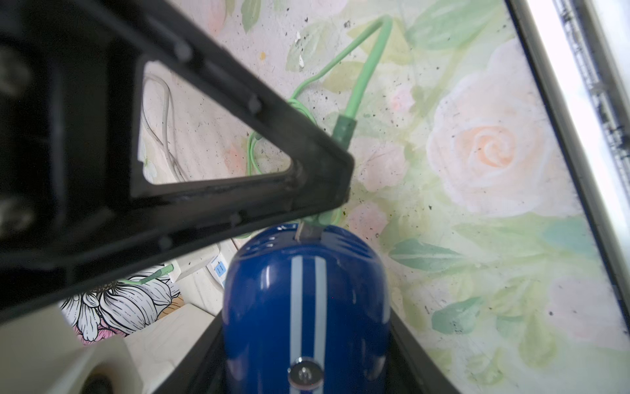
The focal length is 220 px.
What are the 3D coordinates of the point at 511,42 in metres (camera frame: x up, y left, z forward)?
(0.078, -0.114, 0.124)

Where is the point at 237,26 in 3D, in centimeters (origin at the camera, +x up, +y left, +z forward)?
(16.7, 7.7, 24.1)

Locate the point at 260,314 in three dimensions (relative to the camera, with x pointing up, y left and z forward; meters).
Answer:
(-0.033, 0.014, 0.063)

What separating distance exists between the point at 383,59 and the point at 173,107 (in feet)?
1.14

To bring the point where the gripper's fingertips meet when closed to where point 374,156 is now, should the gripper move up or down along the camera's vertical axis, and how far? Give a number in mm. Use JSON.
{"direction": "up", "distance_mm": 77}

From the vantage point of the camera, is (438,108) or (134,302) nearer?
(438,108)

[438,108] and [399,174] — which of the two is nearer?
[438,108]

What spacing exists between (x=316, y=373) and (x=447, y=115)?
158mm

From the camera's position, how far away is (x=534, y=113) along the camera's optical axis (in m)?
0.12

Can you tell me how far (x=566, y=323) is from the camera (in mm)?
137

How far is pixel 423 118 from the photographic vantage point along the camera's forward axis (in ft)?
0.52

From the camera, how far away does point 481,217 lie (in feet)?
0.49

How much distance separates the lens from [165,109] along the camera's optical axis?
37.5 centimetres

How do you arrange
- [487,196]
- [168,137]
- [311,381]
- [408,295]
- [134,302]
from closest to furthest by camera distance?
1. [311,381]
2. [487,196]
3. [408,295]
4. [168,137]
5. [134,302]

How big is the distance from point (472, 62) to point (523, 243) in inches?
4.38

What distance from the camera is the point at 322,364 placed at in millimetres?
61

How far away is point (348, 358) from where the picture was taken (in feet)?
0.21

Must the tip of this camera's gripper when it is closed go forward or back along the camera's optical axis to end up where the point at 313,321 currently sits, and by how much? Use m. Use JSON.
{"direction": "back", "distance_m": 0.034}

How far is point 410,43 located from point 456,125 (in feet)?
0.20

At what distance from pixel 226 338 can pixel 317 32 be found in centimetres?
21.0

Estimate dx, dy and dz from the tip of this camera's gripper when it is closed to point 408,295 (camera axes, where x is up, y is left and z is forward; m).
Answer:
(-0.035, -0.088, 0.099)

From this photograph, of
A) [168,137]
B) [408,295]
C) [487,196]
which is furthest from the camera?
[168,137]

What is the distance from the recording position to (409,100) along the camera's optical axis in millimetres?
160

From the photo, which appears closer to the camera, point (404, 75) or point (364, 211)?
point (404, 75)

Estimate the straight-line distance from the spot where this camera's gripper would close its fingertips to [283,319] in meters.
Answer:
0.04

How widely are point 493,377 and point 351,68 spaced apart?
0.25 metres

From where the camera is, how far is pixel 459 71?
140 millimetres
